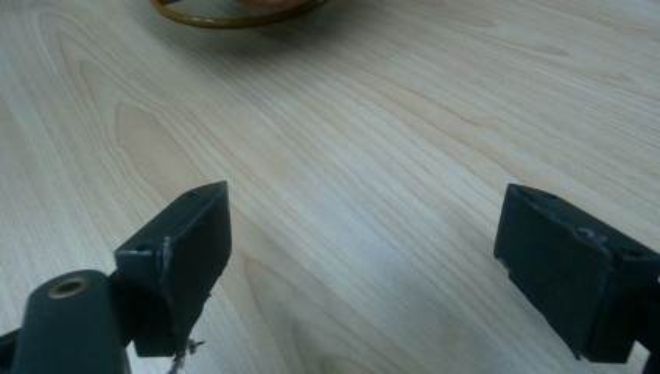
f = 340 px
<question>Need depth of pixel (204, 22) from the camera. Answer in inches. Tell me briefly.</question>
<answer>From the lens, pixel (204, 22) is about 9.2in away.</answer>
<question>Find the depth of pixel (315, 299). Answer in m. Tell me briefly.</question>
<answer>From where the picture was taken, pixel (315, 299) is about 0.121m away.</answer>
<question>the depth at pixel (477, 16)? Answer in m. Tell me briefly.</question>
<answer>The distance from the camera to pixel (477, 16) is 0.243m.</answer>
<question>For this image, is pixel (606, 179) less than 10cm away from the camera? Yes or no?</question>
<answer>no</answer>
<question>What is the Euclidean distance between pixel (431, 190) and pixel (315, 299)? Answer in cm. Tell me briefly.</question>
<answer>Pixel (431, 190) and pixel (315, 299) sit about 7.0cm from each other.</answer>
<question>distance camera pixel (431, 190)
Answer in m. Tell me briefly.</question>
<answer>Measured from the camera, pixel (431, 190) is 0.150m away.</answer>
